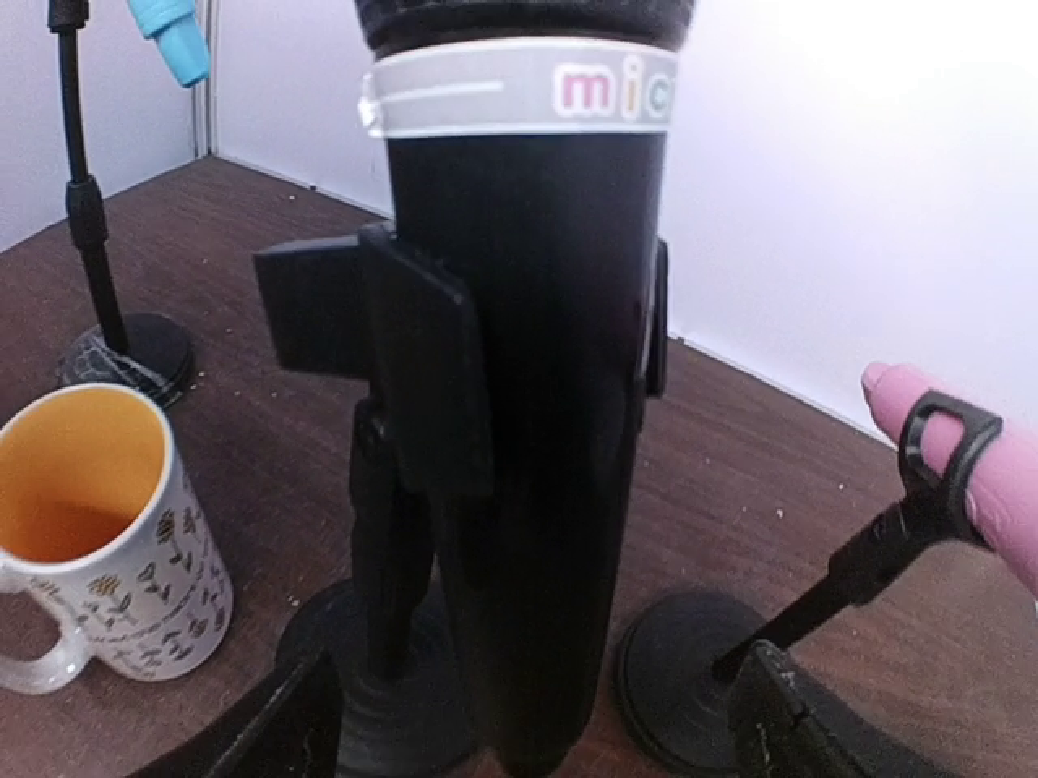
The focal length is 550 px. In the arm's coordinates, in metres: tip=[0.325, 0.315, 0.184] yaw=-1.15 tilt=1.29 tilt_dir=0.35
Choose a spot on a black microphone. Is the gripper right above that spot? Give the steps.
Black microphone: pixel (521, 114)
Where the gripper would land: (536, 679)
Gap right in the picture ≈ -0.019 m
Gap up in the picture ≈ 0.019 m
Picture right, in the arm's axes = (cos(yaw), sin(yaw)) = (cos(-1.15), sin(-1.15)) = (0.408, -0.913)
Picture up, in the arm's axes = (-sin(yaw), cos(yaw)) = (0.913, 0.408)
Move = gap right × picture right + gap up × picture up = -0.019 × (0.408, -0.913) + 0.019 × (0.913, 0.408) = (0.010, 0.025) m
Target = tip + move = (0.325, 0.315) + (0.010, 0.025) = (0.335, 0.340) m
Distance to move = √(0.010² + 0.025²) = 0.027 m
Lined up (within 0.02 m)? 0.027 ≥ 0.02, so no
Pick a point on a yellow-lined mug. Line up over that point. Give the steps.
Yellow-lined mug: pixel (150, 616)
Where the gripper would land: (536, 679)
Gap right in the picture ≈ -0.129 m
Gap up in the picture ≈ 0.033 m
Picture right, in the arm's axes = (cos(yaw), sin(yaw)) = (cos(-1.15), sin(-1.15)) = (0.408, -0.913)
Picture up, in the arm's axes = (-sin(yaw), cos(yaw)) = (0.913, 0.408)
Move = gap right × picture right + gap up × picture up = -0.129 × (0.408, -0.913) + 0.033 × (0.913, 0.408) = (-0.023, 0.131) m
Target = tip + move = (0.325, 0.315) + (-0.023, 0.131) = (0.302, 0.446) m
Distance to move = √((-0.023)² + 0.131²) = 0.133 m
Lined up to begin with (within 0.02 m)? 0.133 ≥ 0.02, so no
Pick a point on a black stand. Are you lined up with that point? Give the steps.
Black stand: pixel (678, 663)
Where the gripper would land: (536, 679)
Gap right in the picture ≈ 0.110 m
Gap up in the picture ≈ 0.065 m
Picture right, in the arm's axes = (cos(yaw), sin(yaw)) = (cos(-1.15), sin(-1.15)) = (0.408, -0.913)
Picture up, in the arm's axes = (-sin(yaw), cos(yaw)) = (0.913, 0.408)
Move = gap right × picture right + gap up × picture up = 0.110 × (0.408, -0.913) + 0.065 × (0.913, 0.408) = (0.104, -0.074) m
Target = tip + move = (0.325, 0.315) + (0.104, -0.074) = (0.429, 0.241) m
Distance to move = √(0.104² + (-0.074)²) = 0.128 m
Lined up (within 0.02 m)? 0.128 ≥ 0.02, so no
